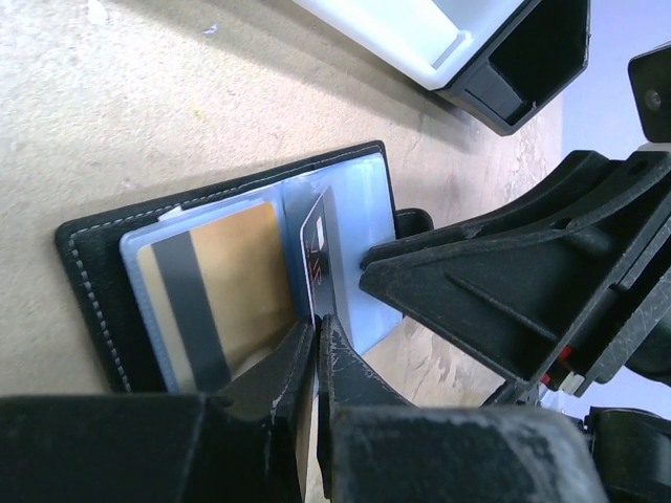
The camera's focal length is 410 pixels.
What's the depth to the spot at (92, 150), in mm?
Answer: 111 mm
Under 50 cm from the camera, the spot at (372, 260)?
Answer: Yes
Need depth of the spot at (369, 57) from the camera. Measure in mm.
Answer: 209 mm
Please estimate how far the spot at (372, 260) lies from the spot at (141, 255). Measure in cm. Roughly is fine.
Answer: 11 cm
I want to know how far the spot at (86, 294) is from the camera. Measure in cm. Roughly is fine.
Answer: 11 cm
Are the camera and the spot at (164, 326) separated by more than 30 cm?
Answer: No
